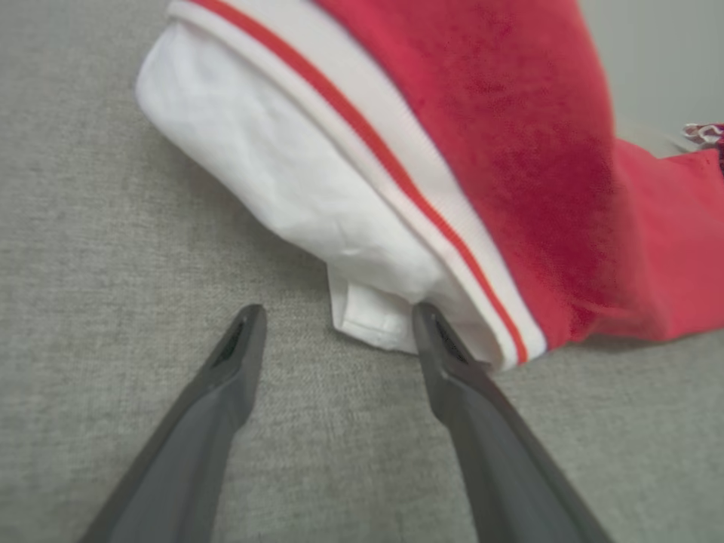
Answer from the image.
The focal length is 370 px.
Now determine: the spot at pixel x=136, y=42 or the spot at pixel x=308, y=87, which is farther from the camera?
The spot at pixel x=136, y=42
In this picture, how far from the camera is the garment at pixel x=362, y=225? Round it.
8 cm
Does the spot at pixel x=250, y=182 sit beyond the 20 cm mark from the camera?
Nope
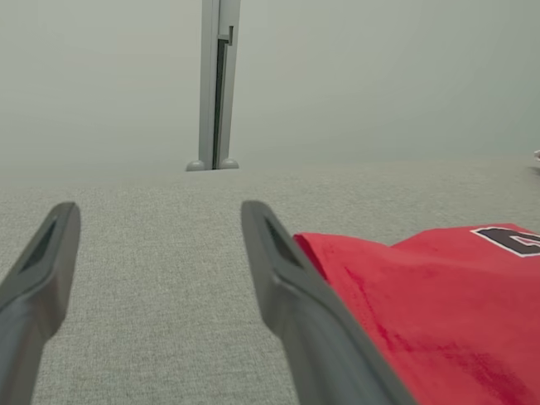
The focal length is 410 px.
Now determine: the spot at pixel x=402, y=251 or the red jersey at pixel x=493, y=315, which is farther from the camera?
The spot at pixel x=402, y=251
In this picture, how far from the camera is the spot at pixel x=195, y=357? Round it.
24 cm
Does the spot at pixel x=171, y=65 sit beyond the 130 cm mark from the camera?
Nope
